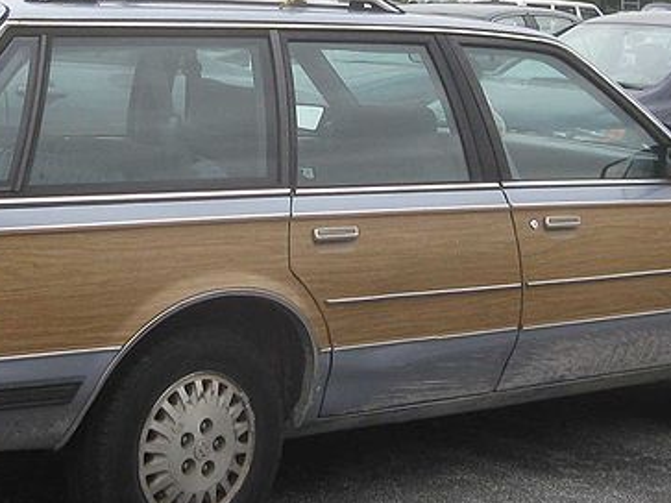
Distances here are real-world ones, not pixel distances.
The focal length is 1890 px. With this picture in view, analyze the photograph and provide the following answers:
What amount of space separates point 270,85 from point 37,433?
4.08ft

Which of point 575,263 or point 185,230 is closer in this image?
point 185,230

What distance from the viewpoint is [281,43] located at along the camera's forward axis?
213 inches

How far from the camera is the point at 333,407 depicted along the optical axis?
5.47 meters

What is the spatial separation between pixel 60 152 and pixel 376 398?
4.32 ft

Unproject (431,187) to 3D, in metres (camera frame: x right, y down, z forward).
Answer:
(0.28, -0.19, 5.63)

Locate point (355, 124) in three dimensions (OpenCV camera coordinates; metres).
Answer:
(0.06, -0.37, 5.56)

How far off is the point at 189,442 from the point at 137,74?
995mm

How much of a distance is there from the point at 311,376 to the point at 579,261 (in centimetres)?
112

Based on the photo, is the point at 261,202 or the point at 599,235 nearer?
the point at 261,202

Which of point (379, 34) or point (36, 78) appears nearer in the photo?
point (36, 78)

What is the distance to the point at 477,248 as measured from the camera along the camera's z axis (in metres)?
5.71

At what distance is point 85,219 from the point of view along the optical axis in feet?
15.5

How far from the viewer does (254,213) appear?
5130 mm

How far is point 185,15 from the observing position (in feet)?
17.1

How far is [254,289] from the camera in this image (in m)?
5.09

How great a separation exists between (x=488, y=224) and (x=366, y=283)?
54 cm

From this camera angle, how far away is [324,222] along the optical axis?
5.29 m

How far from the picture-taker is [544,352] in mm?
6009

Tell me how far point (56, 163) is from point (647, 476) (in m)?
2.54

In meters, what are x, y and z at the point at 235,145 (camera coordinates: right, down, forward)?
(-0.28, -0.29, 5.22)
